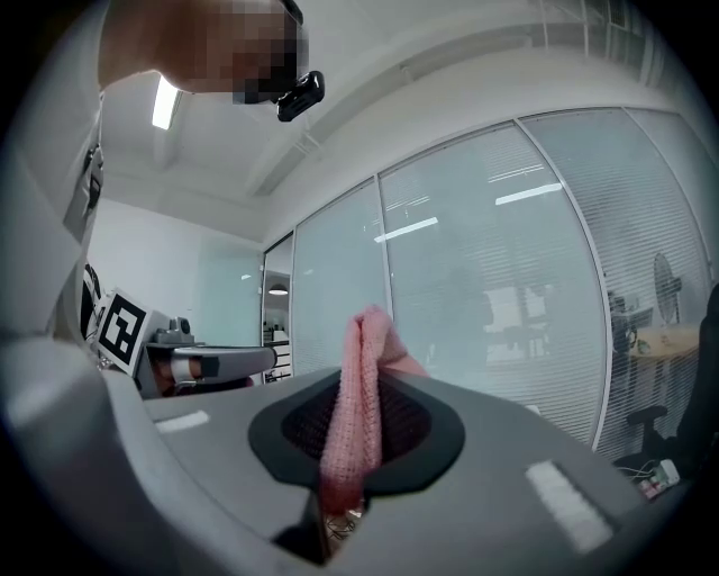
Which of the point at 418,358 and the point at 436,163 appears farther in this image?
the point at 436,163

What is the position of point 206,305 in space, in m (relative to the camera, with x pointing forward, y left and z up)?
(1.721, 1.998, -0.269)

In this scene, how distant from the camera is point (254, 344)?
2.107 m

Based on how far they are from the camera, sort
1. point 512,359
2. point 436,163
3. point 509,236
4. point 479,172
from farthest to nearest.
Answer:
point 436,163 > point 479,172 > point 509,236 > point 512,359

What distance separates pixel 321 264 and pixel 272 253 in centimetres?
140.2

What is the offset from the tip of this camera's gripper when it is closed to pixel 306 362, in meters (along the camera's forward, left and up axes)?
(1.340, 0.508, -0.670)

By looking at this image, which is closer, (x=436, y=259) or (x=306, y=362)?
(x=436, y=259)

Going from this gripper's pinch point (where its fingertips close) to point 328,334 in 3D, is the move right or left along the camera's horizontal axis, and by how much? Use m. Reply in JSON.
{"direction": "left", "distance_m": 0.261}

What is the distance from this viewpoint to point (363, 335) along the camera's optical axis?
106 millimetres

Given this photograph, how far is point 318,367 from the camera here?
134.2 centimetres

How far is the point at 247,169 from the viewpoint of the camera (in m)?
2.136

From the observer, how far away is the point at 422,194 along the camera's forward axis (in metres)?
1.016

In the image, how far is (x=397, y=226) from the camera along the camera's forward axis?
1.092 metres

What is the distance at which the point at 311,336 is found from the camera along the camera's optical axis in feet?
4.735

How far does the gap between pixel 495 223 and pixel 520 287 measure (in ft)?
1.160

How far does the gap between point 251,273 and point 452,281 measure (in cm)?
260.7

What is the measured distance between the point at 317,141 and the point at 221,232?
1867 millimetres

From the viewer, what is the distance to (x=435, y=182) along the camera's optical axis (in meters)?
0.973

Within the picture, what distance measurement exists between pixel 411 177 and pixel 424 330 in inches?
41.18

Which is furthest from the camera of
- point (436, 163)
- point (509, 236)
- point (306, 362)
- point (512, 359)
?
point (306, 362)

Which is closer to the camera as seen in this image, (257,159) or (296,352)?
(296,352)

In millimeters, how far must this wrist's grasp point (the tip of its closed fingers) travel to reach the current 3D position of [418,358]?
896

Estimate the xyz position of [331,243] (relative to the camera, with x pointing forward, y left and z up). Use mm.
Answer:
(1474, 266, 364)

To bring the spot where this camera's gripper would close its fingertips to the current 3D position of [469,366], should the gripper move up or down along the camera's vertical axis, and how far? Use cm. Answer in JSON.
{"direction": "down", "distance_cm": 35.0}

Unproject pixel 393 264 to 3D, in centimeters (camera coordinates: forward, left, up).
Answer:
(105.6, -20.1, 12.3)

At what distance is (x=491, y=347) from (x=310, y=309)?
1375 mm

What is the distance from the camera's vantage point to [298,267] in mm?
1752
